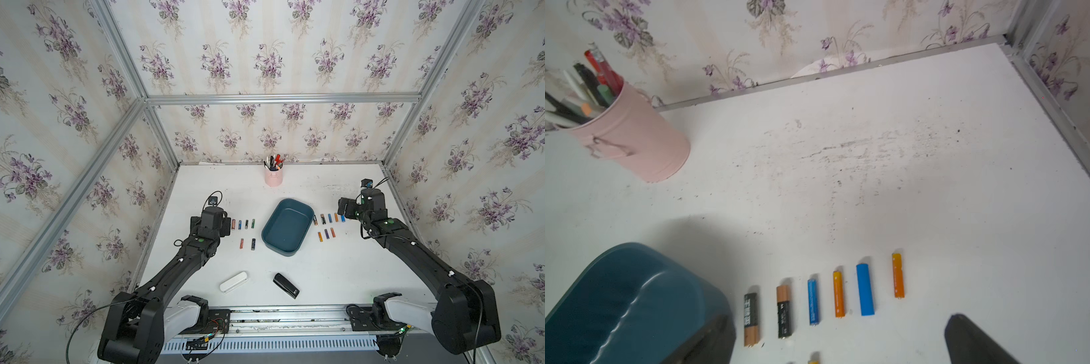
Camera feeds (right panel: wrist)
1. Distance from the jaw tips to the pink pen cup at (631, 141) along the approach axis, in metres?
0.236 metres
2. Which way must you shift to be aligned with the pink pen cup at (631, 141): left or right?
Left
